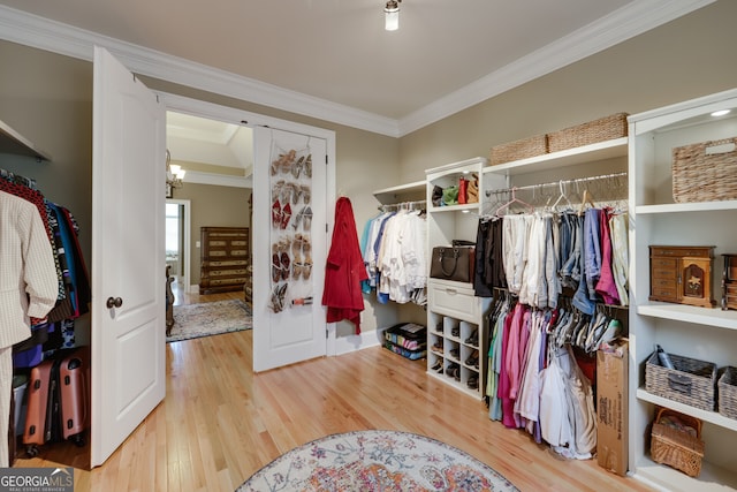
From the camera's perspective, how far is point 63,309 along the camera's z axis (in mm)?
1789

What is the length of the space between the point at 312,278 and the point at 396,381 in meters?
1.34

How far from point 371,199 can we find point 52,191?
8.99ft

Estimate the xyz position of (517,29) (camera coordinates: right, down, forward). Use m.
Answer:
(1.04, -1.50, 2.13)

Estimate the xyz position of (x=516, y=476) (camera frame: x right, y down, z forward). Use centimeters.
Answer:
(81, 127, 169)

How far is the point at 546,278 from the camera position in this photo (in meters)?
2.00

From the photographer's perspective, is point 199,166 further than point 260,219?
Yes

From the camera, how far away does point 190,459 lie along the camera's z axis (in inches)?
71.6

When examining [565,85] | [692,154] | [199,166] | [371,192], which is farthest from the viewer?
[199,166]

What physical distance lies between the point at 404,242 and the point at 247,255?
5435 mm

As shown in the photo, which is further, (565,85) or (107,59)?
(565,85)

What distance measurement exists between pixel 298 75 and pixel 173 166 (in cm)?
336

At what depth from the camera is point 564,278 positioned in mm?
1908

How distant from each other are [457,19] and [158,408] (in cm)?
353

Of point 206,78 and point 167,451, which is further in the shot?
point 206,78

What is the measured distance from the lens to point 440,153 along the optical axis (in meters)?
3.35

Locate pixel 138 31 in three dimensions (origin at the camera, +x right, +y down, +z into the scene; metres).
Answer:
(-1.61, -1.50, 2.15)

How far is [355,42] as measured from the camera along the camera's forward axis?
7.48ft

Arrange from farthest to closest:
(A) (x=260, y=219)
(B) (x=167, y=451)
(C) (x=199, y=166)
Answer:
(C) (x=199, y=166), (A) (x=260, y=219), (B) (x=167, y=451)

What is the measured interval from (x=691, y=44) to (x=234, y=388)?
3.96m

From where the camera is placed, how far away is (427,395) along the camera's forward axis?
257cm

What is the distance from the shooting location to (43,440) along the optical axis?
1798mm

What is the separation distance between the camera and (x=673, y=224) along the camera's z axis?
1.78m
